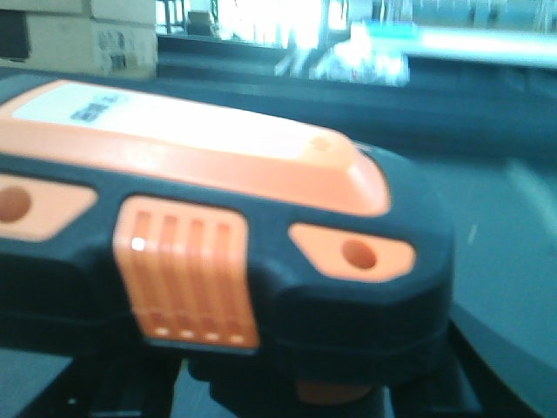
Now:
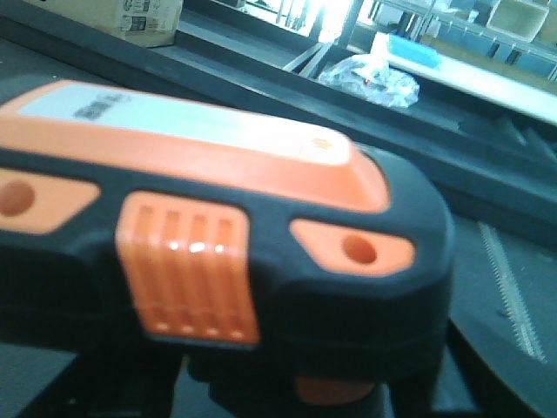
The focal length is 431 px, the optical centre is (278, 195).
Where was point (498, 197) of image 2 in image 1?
[518, 132]
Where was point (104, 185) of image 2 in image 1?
moved
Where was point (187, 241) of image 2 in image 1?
moved
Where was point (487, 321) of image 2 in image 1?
[545, 252]
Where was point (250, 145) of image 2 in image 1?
moved
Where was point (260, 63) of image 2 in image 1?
[245, 71]
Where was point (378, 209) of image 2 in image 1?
moved
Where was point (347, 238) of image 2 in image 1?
moved
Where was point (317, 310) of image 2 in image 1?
moved
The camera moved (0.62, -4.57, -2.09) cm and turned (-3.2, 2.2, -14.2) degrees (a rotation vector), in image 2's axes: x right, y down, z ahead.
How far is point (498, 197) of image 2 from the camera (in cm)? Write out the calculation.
Match in image 1: (518, 132)
Lens distortion: small
With the camera's turn undone = (518, 132) rotated by (3.2, -2.2, 14.2) degrees = (509, 167)
Disparity in y = 167 - 197 = -30 px
Pixels from centre = 167 - 195 = -28 px
Depth = (focal length * move down - pixels from centre * move ahead) / disparity = (431 * (-4.57) - (-28) * (-2.09)) / (-30) = (-1969.67 - 58.52) / (-30) = -2028.19 / (-30) = 67.6 cm
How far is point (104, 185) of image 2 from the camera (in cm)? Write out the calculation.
Match in image 1: it moved, so can't triangulate
Estimated depth ~ 6.7 cm
